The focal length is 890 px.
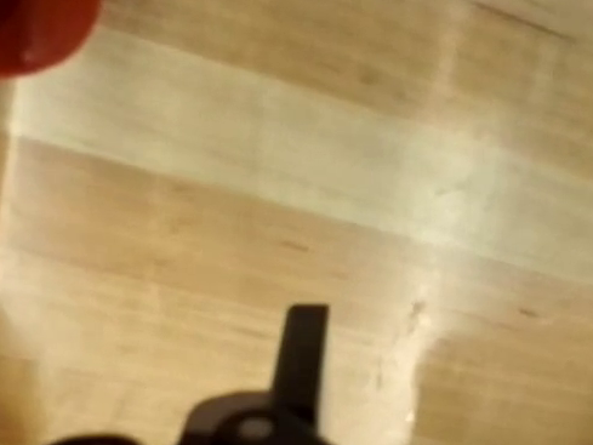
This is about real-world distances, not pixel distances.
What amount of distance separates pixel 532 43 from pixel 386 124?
0.035m

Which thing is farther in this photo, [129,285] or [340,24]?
[129,285]

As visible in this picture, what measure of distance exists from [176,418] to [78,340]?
1.21 inches

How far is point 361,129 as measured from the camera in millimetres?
189

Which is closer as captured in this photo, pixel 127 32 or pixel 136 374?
pixel 127 32

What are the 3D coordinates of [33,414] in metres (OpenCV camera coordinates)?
(-0.060, 0.045, 0.216)

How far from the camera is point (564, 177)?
196mm

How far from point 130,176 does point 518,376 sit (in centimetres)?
10.6

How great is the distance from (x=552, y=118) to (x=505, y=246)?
0.106 ft

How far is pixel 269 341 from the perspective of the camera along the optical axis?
8.30 inches

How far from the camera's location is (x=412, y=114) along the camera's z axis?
0.617ft

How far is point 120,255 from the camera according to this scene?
0.654ft

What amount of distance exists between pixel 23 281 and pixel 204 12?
0.071 m

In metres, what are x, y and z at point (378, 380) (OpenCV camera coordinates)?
(0.020, 0.039, 0.217)

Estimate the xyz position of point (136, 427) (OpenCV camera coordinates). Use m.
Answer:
(-0.038, 0.049, 0.219)

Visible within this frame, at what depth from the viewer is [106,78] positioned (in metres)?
0.183

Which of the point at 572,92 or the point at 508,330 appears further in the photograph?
the point at 508,330

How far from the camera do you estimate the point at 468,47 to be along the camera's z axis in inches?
7.18

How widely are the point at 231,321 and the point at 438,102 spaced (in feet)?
0.227

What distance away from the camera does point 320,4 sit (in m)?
0.177

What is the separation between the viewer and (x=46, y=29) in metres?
0.138
